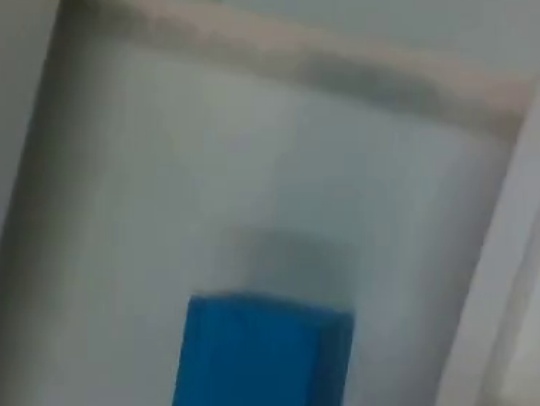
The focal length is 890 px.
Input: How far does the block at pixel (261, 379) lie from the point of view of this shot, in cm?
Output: 30.2 cm, roughly.
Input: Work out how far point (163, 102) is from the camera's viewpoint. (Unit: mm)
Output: Estimated at 399 mm.
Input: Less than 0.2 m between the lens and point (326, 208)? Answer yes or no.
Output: no
